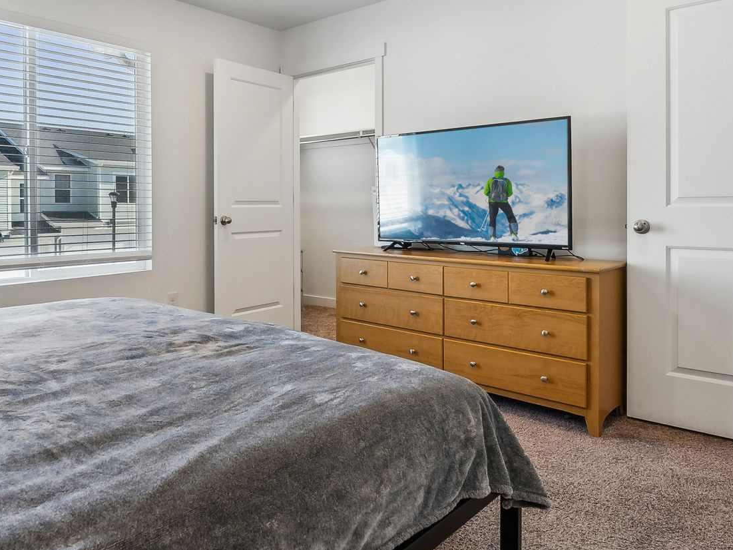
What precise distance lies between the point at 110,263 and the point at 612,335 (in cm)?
288

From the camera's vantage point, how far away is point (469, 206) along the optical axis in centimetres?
346

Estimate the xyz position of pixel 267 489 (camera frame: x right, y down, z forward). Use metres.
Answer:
(-0.18, 0.36, 1.00)

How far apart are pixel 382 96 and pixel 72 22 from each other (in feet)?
7.04

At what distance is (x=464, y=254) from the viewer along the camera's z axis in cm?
355

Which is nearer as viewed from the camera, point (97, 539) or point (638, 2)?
point (97, 539)

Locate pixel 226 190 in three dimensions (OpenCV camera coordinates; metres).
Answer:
(-1.03, -0.62, 3.98)

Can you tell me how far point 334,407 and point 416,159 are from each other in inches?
101

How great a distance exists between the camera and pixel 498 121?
12.0 ft

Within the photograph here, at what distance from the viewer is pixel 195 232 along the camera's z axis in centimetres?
397

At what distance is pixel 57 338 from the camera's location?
1690mm

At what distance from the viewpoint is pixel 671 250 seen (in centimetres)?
304

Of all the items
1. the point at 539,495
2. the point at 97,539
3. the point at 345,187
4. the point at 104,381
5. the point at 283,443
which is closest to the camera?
the point at 97,539

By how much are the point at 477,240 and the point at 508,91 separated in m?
0.97

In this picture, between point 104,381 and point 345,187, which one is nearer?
point 104,381

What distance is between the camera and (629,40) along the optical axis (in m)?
3.04

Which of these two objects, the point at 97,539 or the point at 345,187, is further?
the point at 345,187

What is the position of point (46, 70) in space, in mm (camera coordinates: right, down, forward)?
(-1921, -1220, 3033)

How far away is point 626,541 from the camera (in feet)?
6.89

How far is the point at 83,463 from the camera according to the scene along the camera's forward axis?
932 millimetres

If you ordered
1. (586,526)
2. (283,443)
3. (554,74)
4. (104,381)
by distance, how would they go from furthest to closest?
(554,74) > (586,526) > (104,381) > (283,443)

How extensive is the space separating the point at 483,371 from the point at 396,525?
2.04 m

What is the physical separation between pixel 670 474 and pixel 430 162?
1.90 metres
